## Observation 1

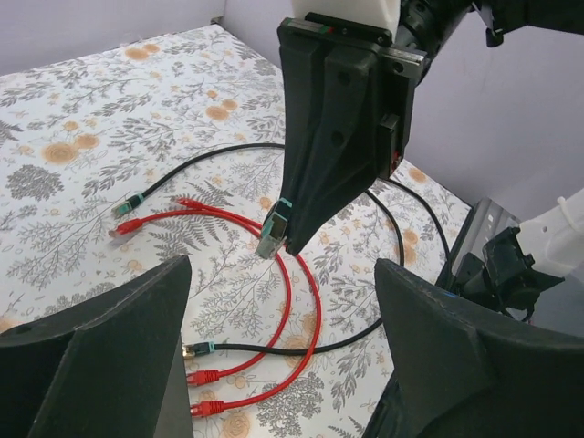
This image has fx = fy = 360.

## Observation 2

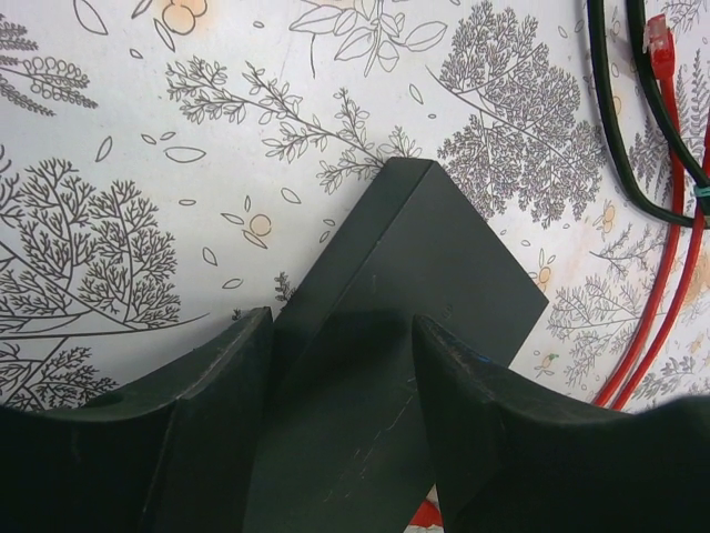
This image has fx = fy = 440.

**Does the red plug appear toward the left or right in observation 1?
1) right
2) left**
2

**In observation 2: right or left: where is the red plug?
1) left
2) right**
2

